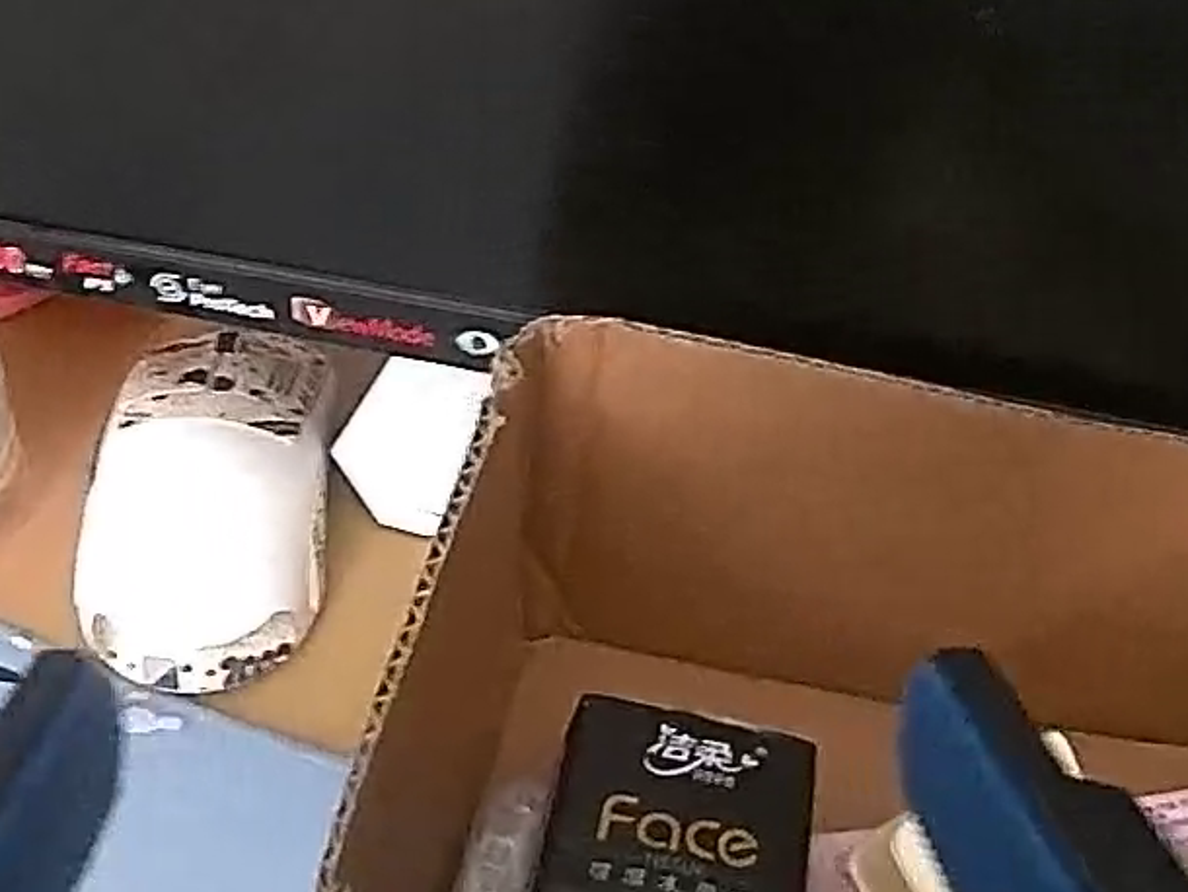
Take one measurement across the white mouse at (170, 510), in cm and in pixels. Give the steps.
True span ≈ 6.2 cm
Edge pixels: (83, 507), (325, 517)
Span in the image = √((325 - 83)² + (517 - 507)²) = 242 px
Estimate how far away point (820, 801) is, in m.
0.258
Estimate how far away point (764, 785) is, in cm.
20.8
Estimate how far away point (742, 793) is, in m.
0.207
